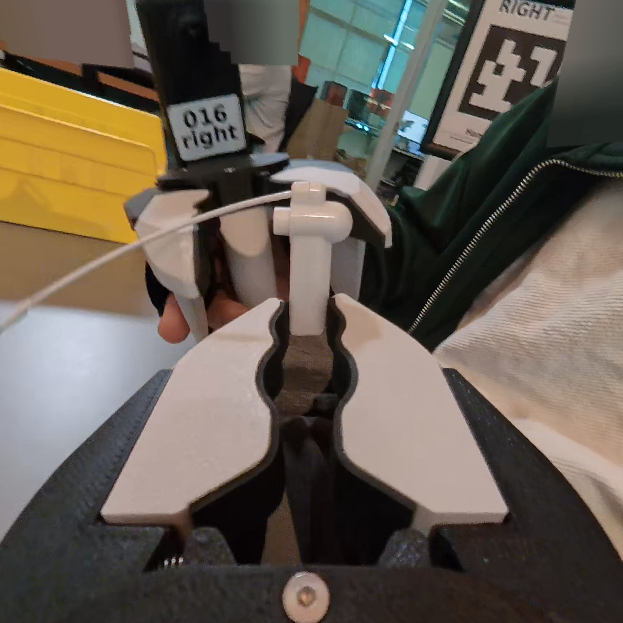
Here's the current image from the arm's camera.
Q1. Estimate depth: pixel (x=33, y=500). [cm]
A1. 6.5

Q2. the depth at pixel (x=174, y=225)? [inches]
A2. 5.4

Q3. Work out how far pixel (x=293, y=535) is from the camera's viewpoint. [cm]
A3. 18.8

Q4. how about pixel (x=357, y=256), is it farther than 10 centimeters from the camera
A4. Yes

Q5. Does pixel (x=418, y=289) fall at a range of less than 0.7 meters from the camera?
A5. Yes

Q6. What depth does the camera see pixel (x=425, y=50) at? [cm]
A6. 359.8

